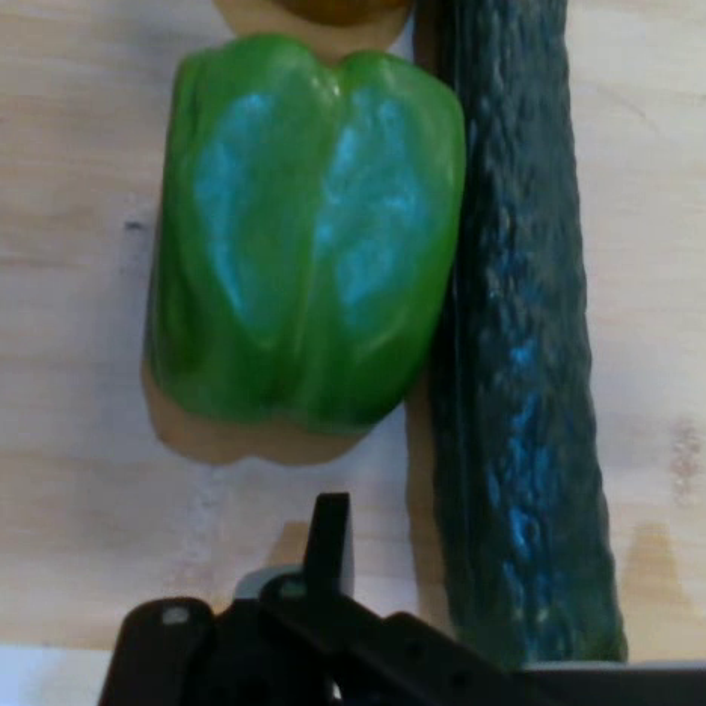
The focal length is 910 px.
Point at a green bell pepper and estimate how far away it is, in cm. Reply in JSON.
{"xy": [314, 175], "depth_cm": 18.1}
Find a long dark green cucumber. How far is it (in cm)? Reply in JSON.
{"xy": [522, 510], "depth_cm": 19.2}
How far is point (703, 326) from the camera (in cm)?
24.8
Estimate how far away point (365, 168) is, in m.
0.185
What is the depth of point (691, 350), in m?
0.246
